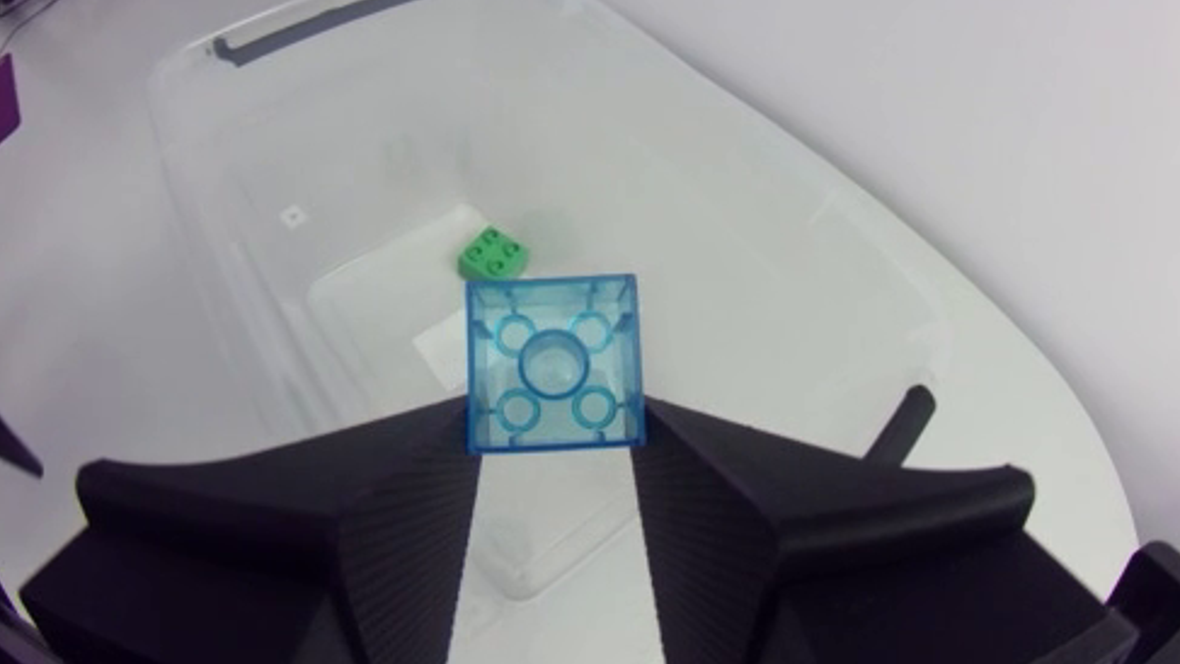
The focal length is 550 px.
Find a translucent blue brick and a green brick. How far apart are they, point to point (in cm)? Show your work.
Translucent blue brick: pixel (553, 359), depth ≈ 10.0 cm
Green brick: pixel (497, 253), depth ≈ 32.8 cm
Offset in the image plane ≈ 4.4 cm
Depth offset = 32.8 − 10.0 = 22.8 cm
Distance = √(offset in the image plane² + depth offset²) = √(4.4² + 22.8²) = 23.2 cm
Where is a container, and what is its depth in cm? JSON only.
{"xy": [333, 13], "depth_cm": 21.9}
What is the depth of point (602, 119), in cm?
23.7
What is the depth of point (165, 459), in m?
0.245
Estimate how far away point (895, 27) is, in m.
0.358
